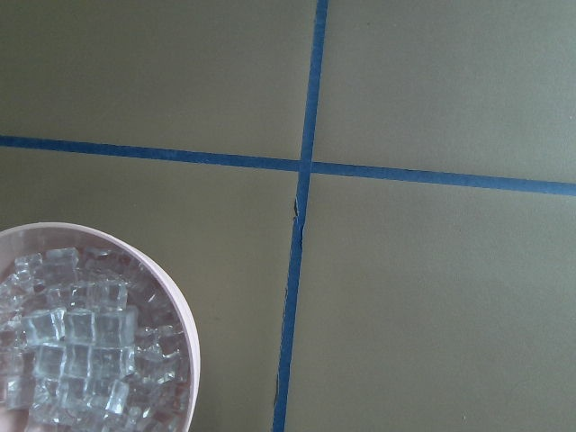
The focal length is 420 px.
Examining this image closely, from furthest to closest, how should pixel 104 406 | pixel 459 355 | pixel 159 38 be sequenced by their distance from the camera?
pixel 159 38 → pixel 459 355 → pixel 104 406

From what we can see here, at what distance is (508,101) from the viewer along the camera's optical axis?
1.180 feet

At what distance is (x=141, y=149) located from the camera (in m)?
0.380

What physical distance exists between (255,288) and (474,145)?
227mm

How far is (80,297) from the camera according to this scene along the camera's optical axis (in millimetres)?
319

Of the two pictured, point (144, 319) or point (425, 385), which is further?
point (425, 385)

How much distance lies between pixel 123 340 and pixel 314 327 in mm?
153

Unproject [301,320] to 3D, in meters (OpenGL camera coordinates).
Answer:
(0.010, -0.092, -0.360)

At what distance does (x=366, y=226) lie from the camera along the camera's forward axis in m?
0.361

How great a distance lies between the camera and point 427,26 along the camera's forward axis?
1.209ft

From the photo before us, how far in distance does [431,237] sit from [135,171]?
0.269 meters

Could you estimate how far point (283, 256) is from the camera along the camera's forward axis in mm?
364

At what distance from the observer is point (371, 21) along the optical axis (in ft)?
1.222

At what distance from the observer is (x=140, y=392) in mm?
311

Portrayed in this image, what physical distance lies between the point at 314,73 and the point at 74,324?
0.285 m

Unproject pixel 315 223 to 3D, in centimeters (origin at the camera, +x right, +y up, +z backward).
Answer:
(2.3, -0.8, -36.5)

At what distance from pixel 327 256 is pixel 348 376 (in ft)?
0.340

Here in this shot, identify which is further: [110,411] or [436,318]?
[436,318]

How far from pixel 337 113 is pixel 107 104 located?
0.694ft

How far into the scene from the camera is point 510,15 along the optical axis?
0.364 m

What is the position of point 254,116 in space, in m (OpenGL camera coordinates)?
(-0.031, 0.088, -0.374)

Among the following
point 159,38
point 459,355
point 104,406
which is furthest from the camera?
point 159,38
